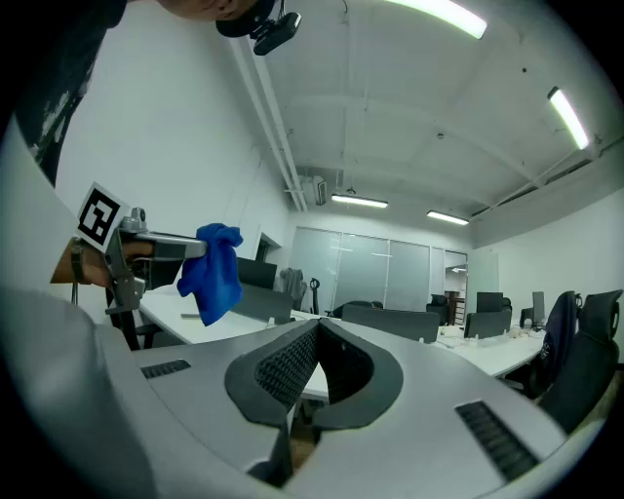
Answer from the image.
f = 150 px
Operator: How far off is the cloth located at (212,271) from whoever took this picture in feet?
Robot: approximately 0.6ft
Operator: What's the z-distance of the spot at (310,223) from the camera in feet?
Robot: approximately 11.6ft
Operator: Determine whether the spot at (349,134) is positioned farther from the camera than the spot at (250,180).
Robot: yes
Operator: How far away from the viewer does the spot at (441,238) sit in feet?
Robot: approximately 10.7ft
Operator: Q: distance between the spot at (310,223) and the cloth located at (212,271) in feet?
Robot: approximately 11.1ft
